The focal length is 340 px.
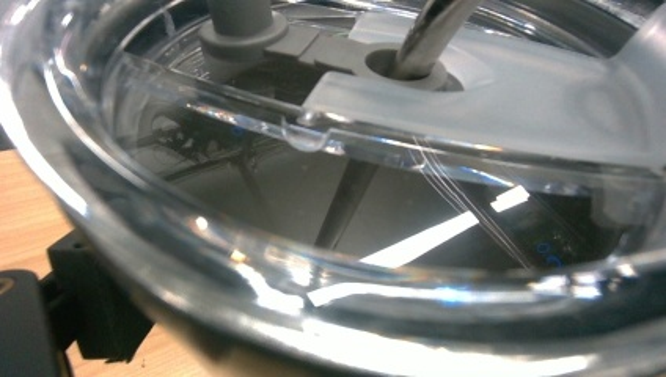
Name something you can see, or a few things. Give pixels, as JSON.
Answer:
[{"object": "lid", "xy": [503, 87]}, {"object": "straw", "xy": [432, 30]}]

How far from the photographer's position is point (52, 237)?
0.302 meters

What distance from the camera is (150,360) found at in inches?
9.42

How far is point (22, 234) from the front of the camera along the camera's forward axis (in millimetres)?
302
